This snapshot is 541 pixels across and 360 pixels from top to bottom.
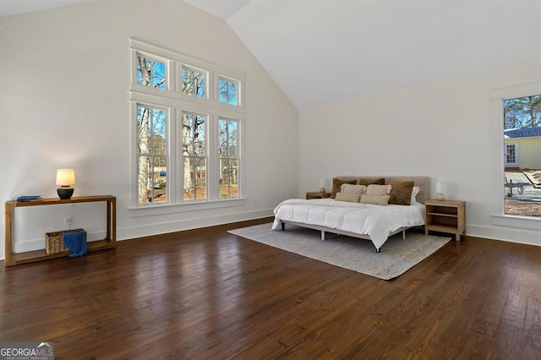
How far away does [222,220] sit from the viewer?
5797 mm

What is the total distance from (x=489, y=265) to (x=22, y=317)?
183 inches

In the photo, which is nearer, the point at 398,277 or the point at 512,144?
the point at 398,277

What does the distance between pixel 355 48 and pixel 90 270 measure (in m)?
5.51

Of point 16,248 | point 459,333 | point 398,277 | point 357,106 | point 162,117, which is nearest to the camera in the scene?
point 459,333

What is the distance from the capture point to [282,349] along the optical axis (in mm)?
1662

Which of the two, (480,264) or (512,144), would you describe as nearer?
(480,264)

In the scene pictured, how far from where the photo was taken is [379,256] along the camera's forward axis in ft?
11.5

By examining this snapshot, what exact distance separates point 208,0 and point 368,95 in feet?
12.6

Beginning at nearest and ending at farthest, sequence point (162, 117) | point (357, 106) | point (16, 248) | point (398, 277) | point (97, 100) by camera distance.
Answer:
point (398, 277), point (16, 248), point (97, 100), point (162, 117), point (357, 106)

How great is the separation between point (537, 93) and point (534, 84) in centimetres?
14

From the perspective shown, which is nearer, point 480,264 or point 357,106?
point 480,264

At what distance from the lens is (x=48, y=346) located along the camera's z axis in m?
1.71

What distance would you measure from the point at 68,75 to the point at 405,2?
5082 millimetres

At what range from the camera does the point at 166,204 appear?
4.94m

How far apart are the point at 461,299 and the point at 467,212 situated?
3.02 metres

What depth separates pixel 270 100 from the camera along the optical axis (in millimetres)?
6781

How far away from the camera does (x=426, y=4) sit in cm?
386

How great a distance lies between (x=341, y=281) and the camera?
273 centimetres

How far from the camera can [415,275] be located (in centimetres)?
288

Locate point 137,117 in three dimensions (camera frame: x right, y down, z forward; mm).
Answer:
(-2328, -1101, 4633)

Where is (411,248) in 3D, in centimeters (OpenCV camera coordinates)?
(206, 100, 388)

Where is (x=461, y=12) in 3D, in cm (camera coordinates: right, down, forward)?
(275, -241, 381)
